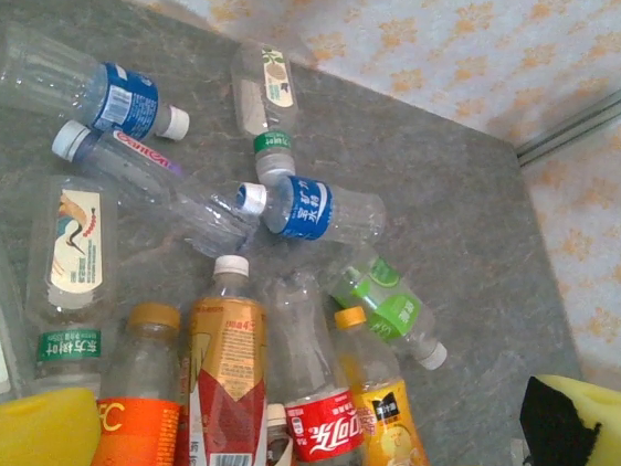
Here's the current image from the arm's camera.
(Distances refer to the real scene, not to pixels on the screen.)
point (532, 42) → point (533, 290) length: 372 mm
point (429, 78) → point (125, 118) length: 460 mm
point (92, 44) → point (88, 97) length: 114 mm
point (88, 97) depth (from camera): 358 mm
sensor-to-point (532, 42) distance: 605 mm
farther object (point (125, 118) | point (400, 321)): point (400, 321)
